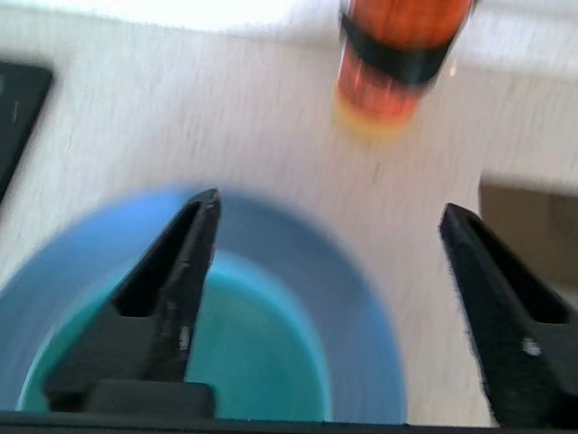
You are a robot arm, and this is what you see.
the grey-blue plate at [329, 289] to the teal bowl at [257, 349] straight line ... 2 inches
the grey-blue plate at [329, 289] vs point [313, 121] closest ... The grey-blue plate at [329, 289]
depth of point [254, 396] ... 8 inches
the teal bowl at [257, 349] depth value ... 8 inches
farther from camera (point [298, 287] vs point [522, 73]) ... Point [522, 73]
point [241, 339] depth value ... 8 inches
